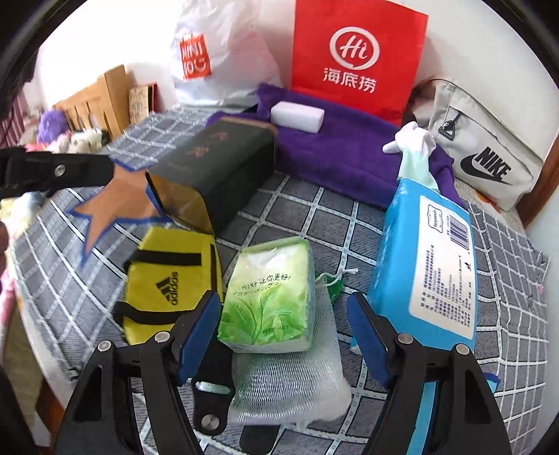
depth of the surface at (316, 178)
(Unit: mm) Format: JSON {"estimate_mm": 233}
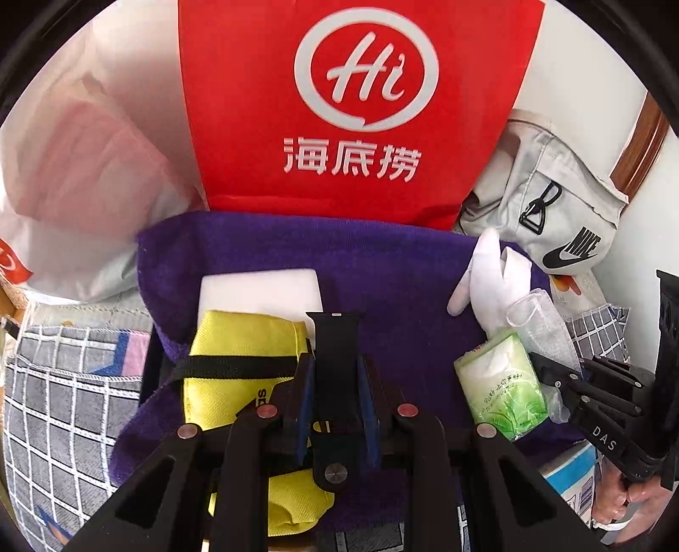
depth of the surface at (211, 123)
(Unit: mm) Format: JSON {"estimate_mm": 129}
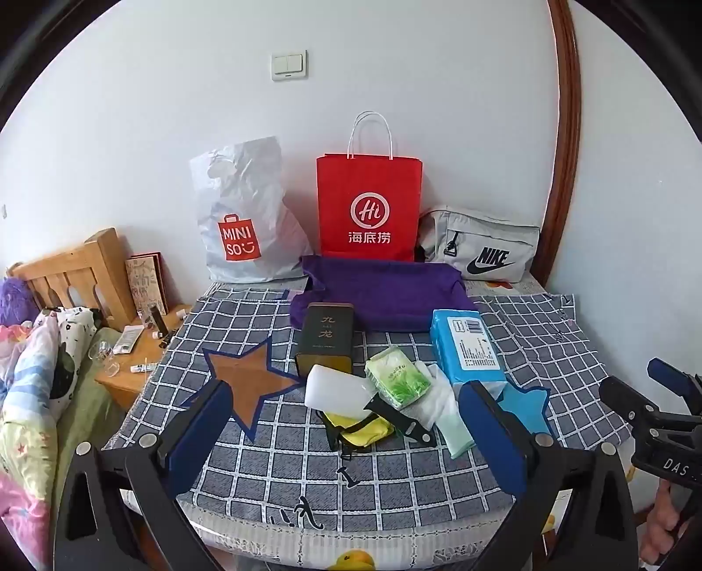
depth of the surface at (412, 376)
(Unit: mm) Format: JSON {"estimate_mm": 328}
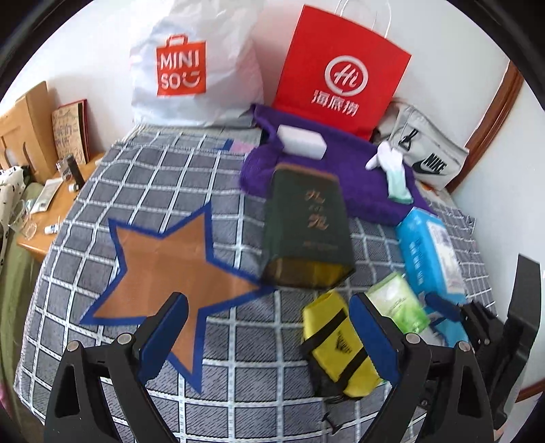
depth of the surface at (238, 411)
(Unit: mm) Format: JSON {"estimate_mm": 133}
